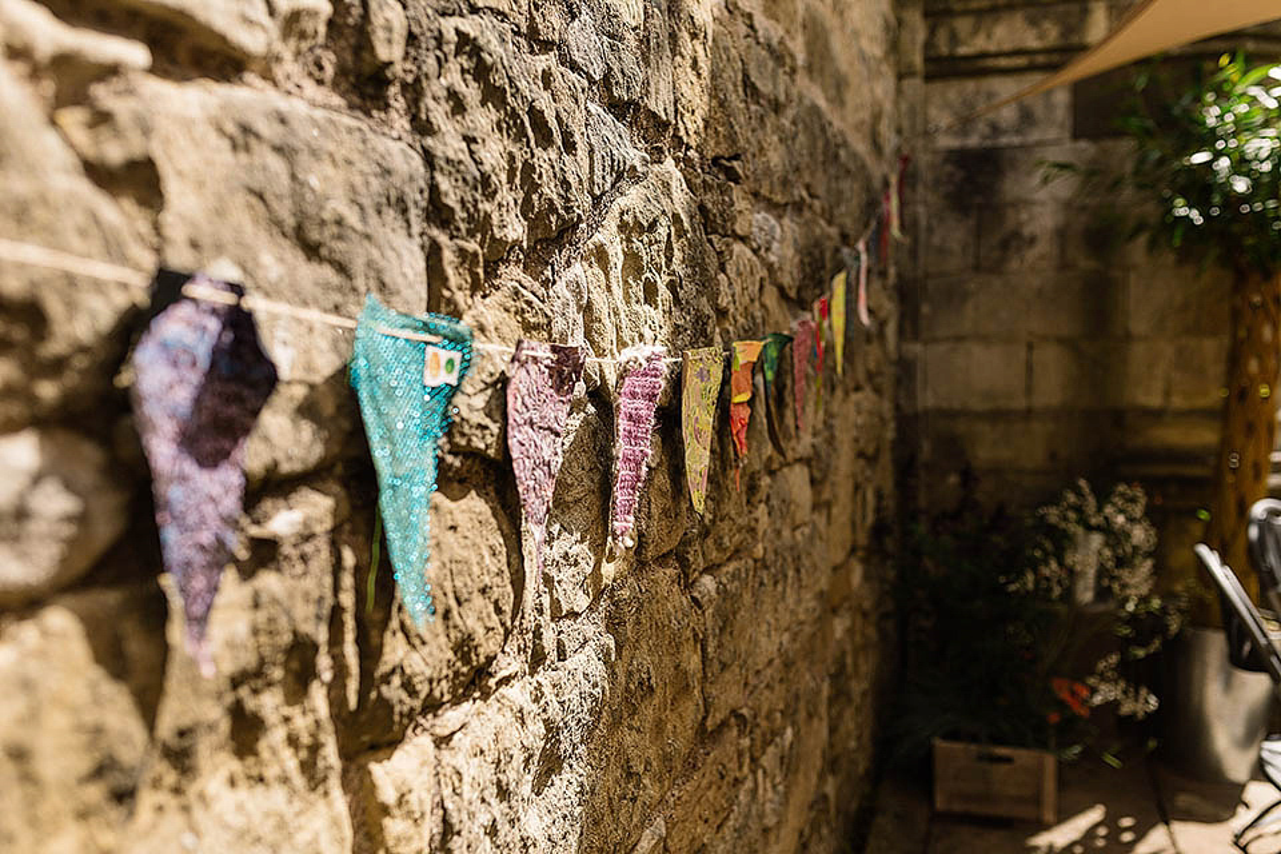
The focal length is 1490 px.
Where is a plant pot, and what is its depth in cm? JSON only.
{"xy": [1213, 710], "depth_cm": 468.0}
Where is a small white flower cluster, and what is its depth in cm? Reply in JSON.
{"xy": [1104, 573], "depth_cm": 480.9}
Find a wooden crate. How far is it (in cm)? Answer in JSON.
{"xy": [996, 781], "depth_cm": 451.3}
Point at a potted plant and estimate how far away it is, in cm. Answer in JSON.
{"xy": [1024, 643], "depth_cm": 472.7}
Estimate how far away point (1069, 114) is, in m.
5.229
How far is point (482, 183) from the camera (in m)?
2.339
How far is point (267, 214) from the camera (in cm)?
211.6
